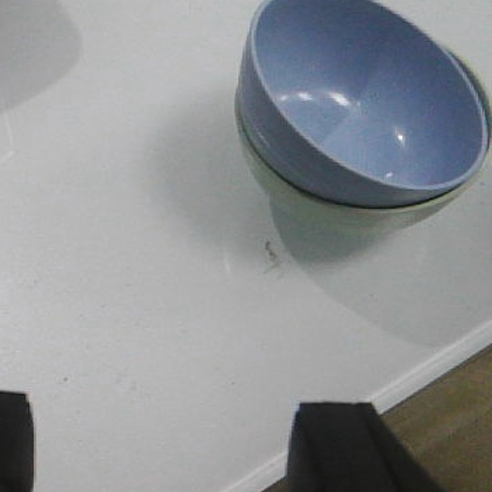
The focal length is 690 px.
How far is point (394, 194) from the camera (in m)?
0.319
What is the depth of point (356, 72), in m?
0.404
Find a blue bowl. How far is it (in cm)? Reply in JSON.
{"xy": [358, 107], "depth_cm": 40.9}
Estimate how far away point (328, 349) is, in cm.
35.8
